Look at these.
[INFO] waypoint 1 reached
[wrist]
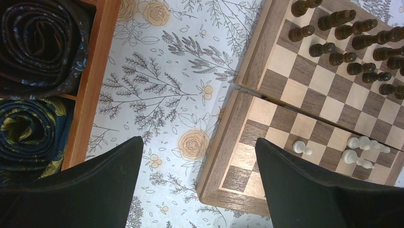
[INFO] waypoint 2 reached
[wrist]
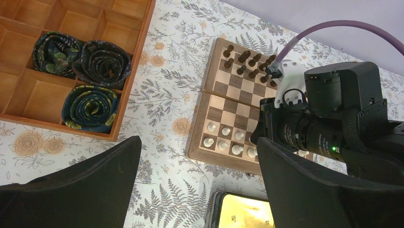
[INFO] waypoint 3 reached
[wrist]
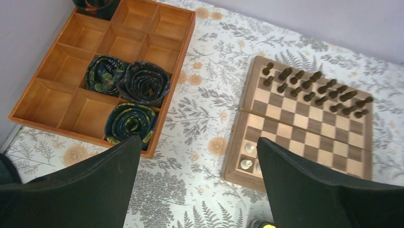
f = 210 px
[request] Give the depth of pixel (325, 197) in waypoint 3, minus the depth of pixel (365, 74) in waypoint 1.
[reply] -0.19 m
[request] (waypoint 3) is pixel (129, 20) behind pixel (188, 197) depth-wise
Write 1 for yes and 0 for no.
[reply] 1
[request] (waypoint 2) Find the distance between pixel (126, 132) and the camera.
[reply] roughly 0.41 m
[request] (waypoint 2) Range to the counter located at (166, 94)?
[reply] roughly 0.45 m
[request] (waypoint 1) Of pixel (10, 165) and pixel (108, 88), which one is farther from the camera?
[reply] pixel (108, 88)
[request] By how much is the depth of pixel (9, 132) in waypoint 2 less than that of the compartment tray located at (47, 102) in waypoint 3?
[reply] 0.05 m
